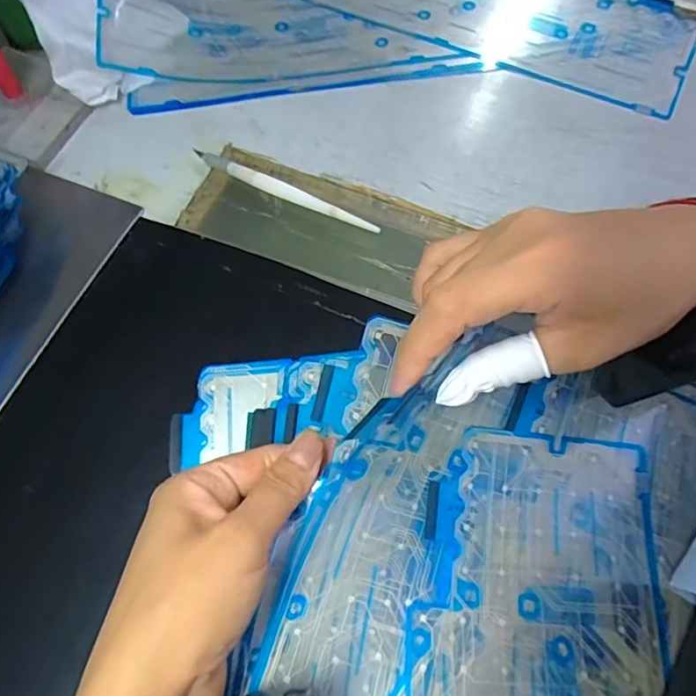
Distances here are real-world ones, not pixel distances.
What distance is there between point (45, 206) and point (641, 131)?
0.413 meters

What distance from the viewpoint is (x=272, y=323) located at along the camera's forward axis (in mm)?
319

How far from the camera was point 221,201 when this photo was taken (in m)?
0.362

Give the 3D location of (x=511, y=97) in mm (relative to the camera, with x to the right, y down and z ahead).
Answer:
(119, -183, 393)

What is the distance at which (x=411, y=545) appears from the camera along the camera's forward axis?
0.813 ft

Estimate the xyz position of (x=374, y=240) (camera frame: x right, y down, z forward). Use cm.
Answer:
(1.7, -6.9, 34.2)

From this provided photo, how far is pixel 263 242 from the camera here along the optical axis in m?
0.344

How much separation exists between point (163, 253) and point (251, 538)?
0.214m

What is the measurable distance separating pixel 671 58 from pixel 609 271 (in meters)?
0.325

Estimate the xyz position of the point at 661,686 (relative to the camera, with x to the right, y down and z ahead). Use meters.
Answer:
(0.140, 0.151, 0.241)

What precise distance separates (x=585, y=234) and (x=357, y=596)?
0.584 feet

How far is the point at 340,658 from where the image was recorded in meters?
0.232

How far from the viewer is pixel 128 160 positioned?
0.375 meters

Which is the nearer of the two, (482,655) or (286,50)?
(482,655)

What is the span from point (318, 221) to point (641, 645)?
0.287m

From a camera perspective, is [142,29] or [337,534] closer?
[337,534]

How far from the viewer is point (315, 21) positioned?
42.8 centimetres

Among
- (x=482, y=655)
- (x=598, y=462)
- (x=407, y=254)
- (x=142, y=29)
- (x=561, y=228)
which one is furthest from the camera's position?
(x=142, y=29)

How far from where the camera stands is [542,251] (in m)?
0.185

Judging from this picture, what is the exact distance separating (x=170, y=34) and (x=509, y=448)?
0.385 m

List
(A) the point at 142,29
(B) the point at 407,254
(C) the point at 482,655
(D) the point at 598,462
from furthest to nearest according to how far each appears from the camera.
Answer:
(A) the point at 142,29
(B) the point at 407,254
(D) the point at 598,462
(C) the point at 482,655

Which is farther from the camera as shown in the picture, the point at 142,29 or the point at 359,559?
the point at 142,29

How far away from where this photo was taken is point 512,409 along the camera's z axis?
0.261 meters
